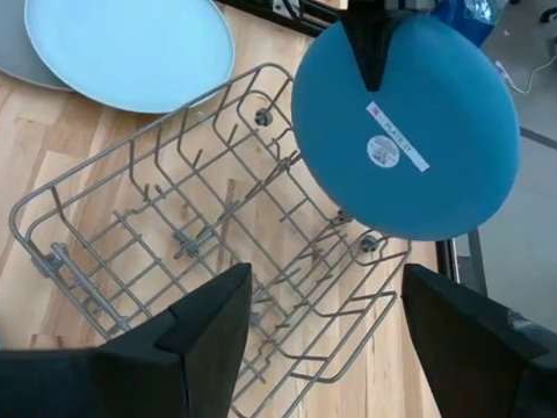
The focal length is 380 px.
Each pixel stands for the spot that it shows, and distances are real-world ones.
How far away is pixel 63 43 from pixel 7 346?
0.366 meters

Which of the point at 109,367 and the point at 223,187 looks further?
the point at 223,187

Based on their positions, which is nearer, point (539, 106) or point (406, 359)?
point (406, 359)

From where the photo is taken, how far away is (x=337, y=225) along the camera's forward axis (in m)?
0.550

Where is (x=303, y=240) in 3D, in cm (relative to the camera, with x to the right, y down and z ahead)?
(3.6, 4.5, 53.0)

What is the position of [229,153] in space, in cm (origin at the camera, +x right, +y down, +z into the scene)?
(-7.0, -7.9, 53.9)

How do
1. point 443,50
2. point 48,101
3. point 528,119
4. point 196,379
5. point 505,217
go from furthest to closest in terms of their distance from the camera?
1. point 528,119
2. point 505,217
3. point 48,101
4. point 443,50
5. point 196,379

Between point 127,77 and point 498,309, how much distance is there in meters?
0.540

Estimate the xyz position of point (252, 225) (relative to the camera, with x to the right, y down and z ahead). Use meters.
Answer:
(-0.035, 0.023, 0.512)

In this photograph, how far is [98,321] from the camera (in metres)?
0.411

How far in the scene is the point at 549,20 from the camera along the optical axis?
277.8cm

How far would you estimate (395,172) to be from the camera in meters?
0.381

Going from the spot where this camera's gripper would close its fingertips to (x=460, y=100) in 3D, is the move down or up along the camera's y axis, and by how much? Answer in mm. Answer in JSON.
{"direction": "up", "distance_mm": 113}

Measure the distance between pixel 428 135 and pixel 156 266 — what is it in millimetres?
336

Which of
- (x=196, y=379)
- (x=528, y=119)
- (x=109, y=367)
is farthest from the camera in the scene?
(x=528, y=119)

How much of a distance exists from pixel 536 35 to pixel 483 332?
135.88 inches

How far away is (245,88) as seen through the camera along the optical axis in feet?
1.936

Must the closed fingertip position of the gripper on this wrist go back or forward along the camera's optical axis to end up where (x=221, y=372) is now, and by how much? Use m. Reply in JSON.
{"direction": "back", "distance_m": 0.034}

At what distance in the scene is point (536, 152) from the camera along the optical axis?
2.157m

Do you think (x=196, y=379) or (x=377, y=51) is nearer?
(x=196, y=379)

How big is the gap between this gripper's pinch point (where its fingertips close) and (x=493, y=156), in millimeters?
281

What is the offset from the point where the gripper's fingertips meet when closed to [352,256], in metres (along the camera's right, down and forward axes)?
(0.093, 0.049, 0.433)

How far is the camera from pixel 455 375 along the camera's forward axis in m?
0.076

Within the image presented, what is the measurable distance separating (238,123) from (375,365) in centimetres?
39.5

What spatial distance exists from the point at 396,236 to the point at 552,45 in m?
3.228

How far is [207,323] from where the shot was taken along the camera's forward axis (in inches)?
2.63

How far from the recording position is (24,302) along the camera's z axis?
1.294ft
